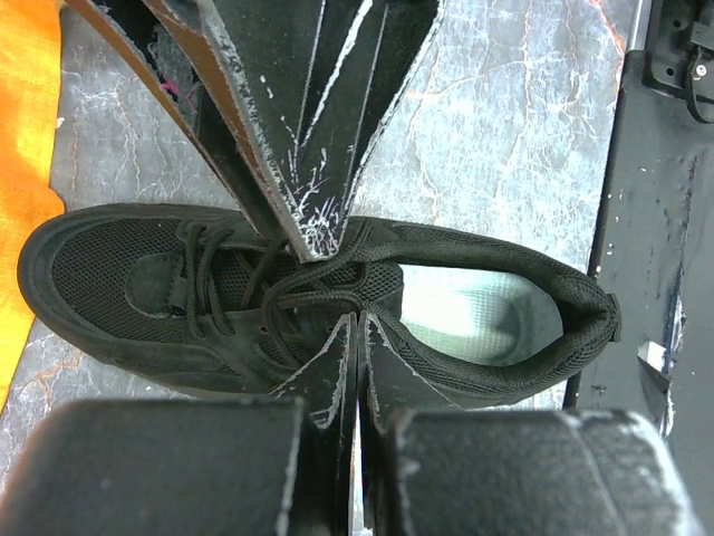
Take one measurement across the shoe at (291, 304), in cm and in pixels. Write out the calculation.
Physical size: about 25.7 cm
Edge pixels: (20, 287), (618, 326)
Apparent size = sqrt((618 - 20)^2 + (326 - 287)^2) = 599 px
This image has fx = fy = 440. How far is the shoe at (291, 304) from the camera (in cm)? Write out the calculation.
Distance = focal length * physical size / apparent size = 440 * 25.7 / 599 = 18.9 cm
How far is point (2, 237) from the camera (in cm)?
22.5
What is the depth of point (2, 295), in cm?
23.3
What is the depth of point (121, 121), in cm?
26.6
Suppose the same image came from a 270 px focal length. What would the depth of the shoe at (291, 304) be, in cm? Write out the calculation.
Distance = focal length * physical size / apparent size = 270 * 25.7 / 599 = 11.6 cm
